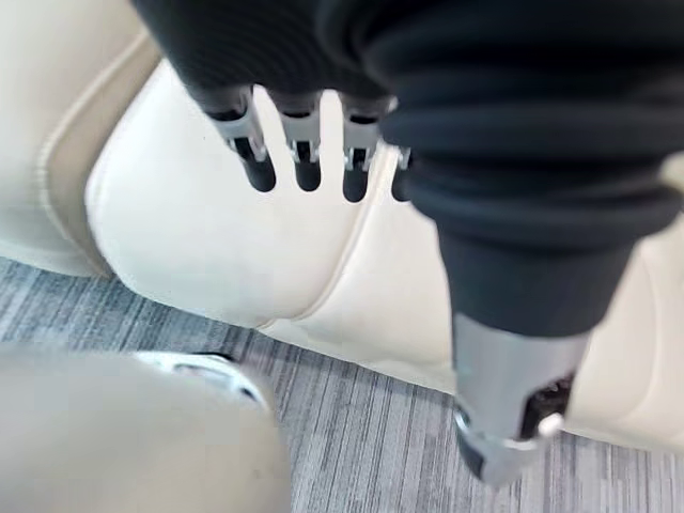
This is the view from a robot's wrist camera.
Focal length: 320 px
- the spot at pixel (3, 422) distance from lens: 17.1 cm
- depth at the spot at pixel (354, 448): 65.4 cm
- depth margin the spot at pixel (260, 339) over the spot at pixel (420, 211): 55.3 cm
- greater camera distance (the spot at pixel (635, 305), the spot at pixel (288, 72)): The spot at pixel (635, 305)
- the spot at pixel (478, 113) z-depth: 4.1 cm
